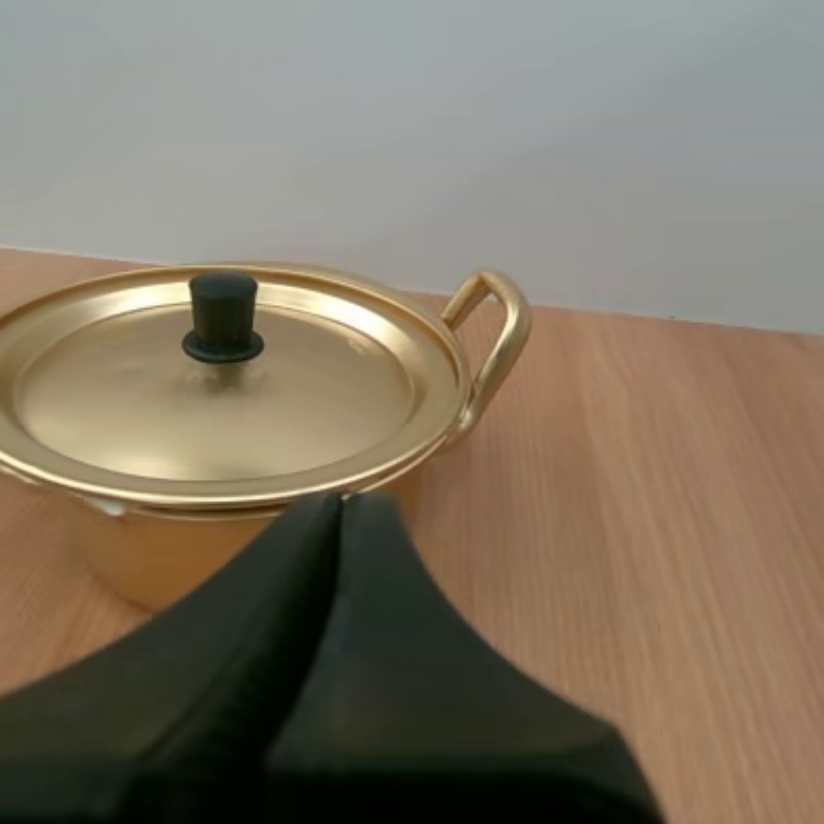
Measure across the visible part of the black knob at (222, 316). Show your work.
True size: about 3.1 cm
Endpoints: (222, 272), (222, 363)
Size in pixels = 363 - 272 = 91 px
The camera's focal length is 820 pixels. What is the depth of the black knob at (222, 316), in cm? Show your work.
Depth = focal length * true size / size in pixels = 820 * 3.1 / 91 = 27.9 cm
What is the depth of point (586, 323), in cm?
48.8
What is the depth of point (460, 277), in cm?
50.0
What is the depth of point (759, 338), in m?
0.49
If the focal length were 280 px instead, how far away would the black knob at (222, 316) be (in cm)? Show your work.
Depth = focal length * true size / size in pixels = 280 * 3.1 / 91 = 9.5 cm
